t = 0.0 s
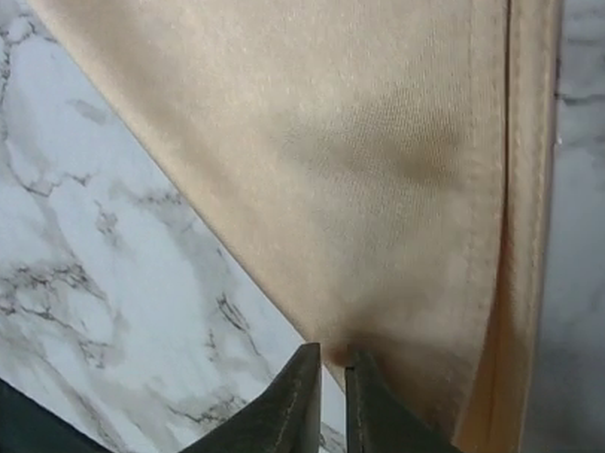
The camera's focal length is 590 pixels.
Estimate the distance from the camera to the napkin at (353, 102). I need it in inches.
About 4.9 inches.
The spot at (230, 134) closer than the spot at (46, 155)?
yes
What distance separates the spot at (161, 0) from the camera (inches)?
About 6.0 inches from the camera.
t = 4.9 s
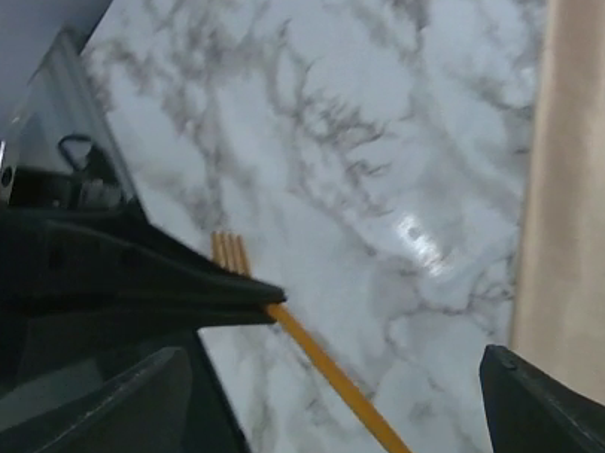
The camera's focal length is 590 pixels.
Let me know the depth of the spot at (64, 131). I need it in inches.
The spot at (64, 131) sits about 27.7 inches away.
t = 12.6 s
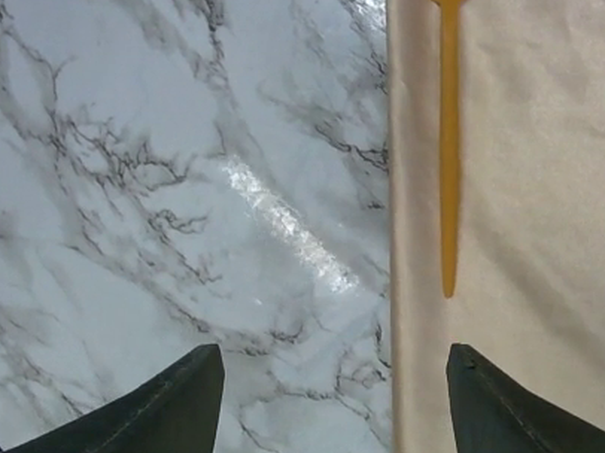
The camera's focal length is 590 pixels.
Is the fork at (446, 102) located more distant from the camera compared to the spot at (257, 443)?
no
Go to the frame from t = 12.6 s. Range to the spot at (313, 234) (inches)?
Roughly 11.6 inches.
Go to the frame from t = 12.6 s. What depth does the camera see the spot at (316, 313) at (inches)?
The camera is 11.7 inches from the spot at (316, 313).
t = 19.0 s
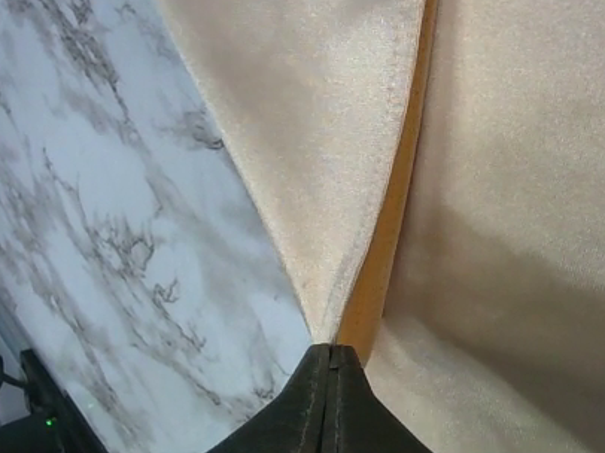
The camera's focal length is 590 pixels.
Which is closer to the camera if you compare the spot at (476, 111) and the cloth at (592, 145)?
The cloth at (592, 145) is closest.
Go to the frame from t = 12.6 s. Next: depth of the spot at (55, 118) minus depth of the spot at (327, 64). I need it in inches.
That's about 2.3 inches.
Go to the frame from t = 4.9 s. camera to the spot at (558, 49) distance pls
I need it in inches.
Maybe 13.0 inches.
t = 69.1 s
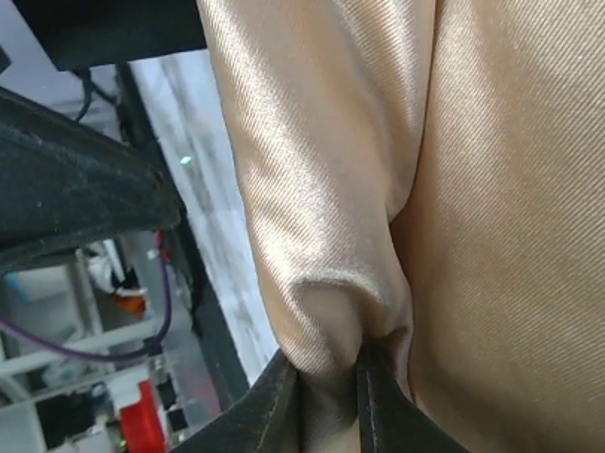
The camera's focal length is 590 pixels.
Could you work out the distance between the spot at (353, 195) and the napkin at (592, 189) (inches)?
It comes to 1.7 inches.
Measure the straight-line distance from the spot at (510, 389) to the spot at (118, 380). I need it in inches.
Around 95.3 inches.
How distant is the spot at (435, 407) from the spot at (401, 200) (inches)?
Best guess: 1.9 inches.
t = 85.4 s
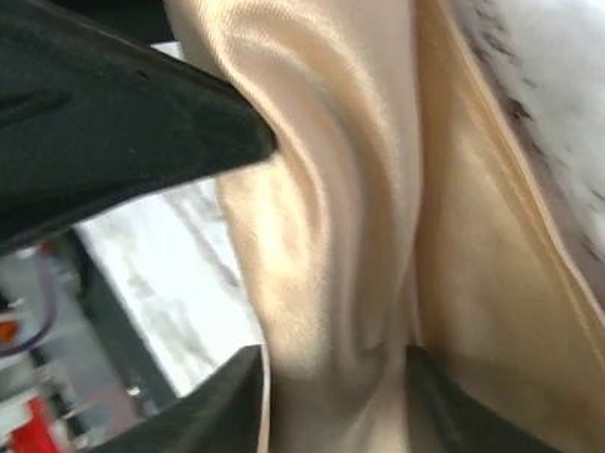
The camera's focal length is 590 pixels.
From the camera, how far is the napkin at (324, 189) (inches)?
Somewhere near 4.4 inches.
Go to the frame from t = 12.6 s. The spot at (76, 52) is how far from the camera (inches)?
Somewhere near 13.2 inches.
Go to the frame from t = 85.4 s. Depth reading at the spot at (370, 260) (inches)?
About 4.8 inches from the camera.
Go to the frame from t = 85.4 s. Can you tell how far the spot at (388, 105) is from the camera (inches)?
Approximately 4.3 inches.
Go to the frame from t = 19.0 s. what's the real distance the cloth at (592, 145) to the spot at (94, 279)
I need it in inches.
12.8 inches
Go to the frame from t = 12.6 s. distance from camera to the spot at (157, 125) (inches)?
The spot at (157, 125) sits about 12.7 inches away.
